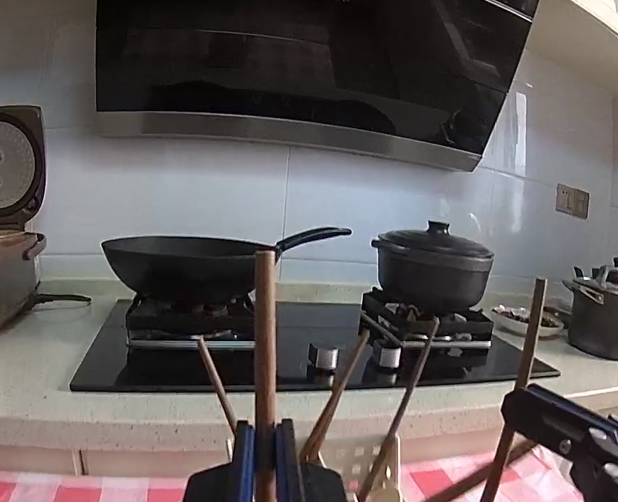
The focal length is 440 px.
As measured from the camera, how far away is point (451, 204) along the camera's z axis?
1.178m

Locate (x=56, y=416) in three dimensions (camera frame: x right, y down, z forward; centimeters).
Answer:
(-28.1, 17.7, 40.6)

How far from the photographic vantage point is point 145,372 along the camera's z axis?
0.547 metres

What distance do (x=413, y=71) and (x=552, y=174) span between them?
0.692 meters

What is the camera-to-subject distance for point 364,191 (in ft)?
3.615

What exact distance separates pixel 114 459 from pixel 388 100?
856 mm

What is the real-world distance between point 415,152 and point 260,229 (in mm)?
416

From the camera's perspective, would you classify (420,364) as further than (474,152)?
No

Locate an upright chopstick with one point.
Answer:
(263, 357)

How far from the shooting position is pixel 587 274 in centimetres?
138.0

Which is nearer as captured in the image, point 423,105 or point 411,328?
point 411,328

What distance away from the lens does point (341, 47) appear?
32.80 inches

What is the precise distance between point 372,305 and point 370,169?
38.3 centimetres

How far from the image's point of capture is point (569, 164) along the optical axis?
1.287 meters

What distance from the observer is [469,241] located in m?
0.821

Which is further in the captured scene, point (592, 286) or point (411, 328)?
point (592, 286)

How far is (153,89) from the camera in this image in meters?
0.806

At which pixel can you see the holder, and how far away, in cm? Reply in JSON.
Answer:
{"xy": [367, 463], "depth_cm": 35.6}

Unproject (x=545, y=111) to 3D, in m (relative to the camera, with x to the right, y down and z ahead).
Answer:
(0.767, -0.479, 1.235)
